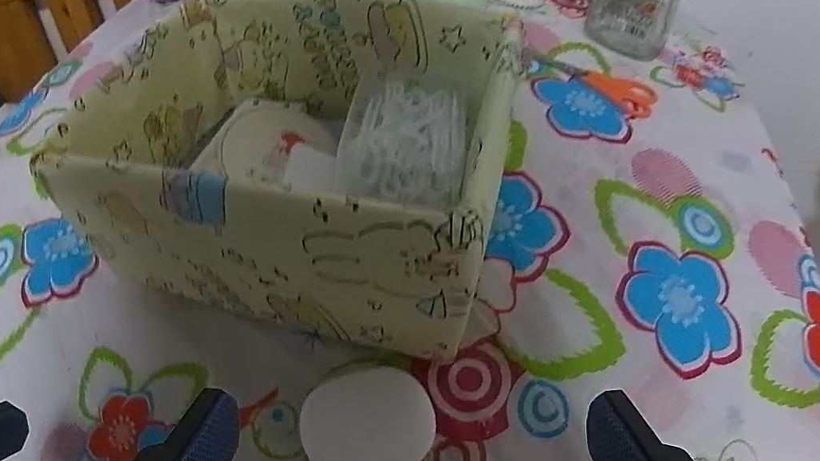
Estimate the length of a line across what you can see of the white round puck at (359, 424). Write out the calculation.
Physical size ≈ 5.6 cm
Edge pixels: (301, 444), (431, 401)
Size in pixels = √((431 − 301)² + (444 − 401)²) = 137 px
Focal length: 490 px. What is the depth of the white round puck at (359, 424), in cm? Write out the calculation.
Depth = focal length × physical size ÷ size in pixels = 490 × 5.6 ÷ 137 = 20.0 cm
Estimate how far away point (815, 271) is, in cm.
25.9
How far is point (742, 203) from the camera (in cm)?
29.0
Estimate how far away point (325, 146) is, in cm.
27.3
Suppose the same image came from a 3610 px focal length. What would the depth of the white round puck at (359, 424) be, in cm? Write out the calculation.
Depth = focal length × physical size ÷ size in pixels = 3610 × 5.6 ÷ 137 = 147.6 cm
